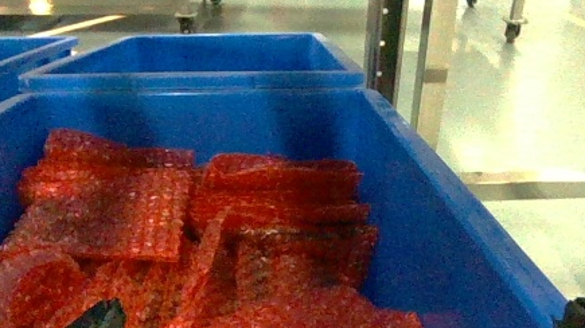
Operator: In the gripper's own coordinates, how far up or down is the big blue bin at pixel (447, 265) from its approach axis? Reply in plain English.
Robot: In the tool frame, the vertical correction needed to align with the big blue bin at pixel (447, 265) is 0.103 metres down.
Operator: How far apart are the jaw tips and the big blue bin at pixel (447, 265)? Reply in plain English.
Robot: The gap between the jaw tips and the big blue bin at pixel (447, 265) is about 0.194 metres.
